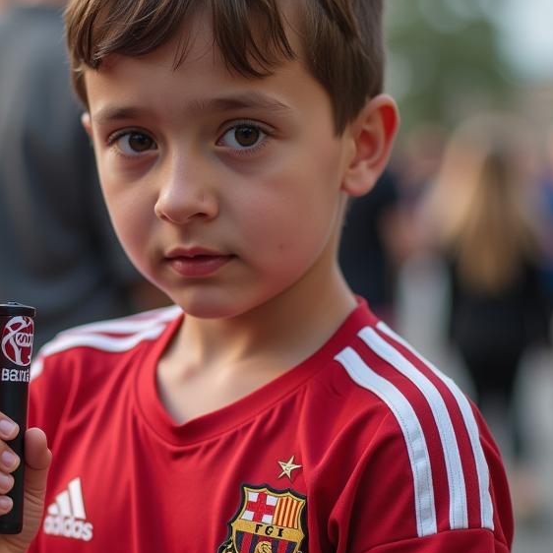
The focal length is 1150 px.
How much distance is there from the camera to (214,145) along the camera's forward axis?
4.04 feet

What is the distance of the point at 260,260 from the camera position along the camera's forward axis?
1245 mm

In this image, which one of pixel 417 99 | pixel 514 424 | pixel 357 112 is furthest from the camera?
pixel 417 99

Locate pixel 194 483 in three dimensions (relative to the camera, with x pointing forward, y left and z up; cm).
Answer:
(126, 9, -23)

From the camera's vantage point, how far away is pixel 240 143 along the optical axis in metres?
1.24

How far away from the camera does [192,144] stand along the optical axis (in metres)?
1.22

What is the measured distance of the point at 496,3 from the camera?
2407 inches

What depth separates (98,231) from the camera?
2659 millimetres

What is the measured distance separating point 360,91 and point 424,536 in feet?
1.80

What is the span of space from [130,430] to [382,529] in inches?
14.2

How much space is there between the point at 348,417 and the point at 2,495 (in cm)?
37

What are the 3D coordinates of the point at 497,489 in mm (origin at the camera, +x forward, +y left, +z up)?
(1233, -236, -228)

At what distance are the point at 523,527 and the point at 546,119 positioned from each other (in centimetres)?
6484

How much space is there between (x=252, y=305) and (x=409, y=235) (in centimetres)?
1156

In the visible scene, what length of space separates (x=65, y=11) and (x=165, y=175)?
12.4 inches

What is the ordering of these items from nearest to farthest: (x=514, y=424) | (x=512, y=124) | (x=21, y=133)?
(x=21, y=133) < (x=514, y=424) < (x=512, y=124)

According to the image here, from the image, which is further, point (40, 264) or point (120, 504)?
point (40, 264)

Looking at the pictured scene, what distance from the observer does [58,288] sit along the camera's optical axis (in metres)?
2.62

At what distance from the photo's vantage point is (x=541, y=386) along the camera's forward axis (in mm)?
10466

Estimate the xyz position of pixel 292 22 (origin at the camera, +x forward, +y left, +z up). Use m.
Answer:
(1.27, -0.02, 0.27)

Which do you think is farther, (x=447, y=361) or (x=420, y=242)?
(x=420, y=242)

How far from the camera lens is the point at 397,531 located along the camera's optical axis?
1132 millimetres

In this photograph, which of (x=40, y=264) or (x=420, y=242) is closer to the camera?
(x=40, y=264)
